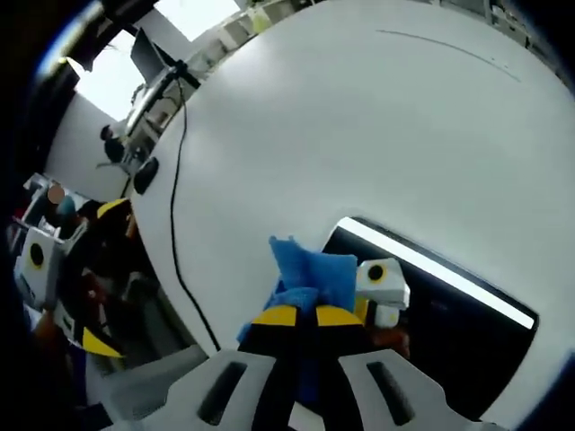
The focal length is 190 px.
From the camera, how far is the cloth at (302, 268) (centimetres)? 11.5 centimetres
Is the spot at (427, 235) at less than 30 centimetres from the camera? yep
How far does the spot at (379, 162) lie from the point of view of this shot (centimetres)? 14.4 centimetres
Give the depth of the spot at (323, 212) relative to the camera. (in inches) 6.0 inches
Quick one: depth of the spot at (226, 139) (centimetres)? 23.8 centimetres
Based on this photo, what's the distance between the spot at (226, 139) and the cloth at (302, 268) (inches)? 8.4 inches
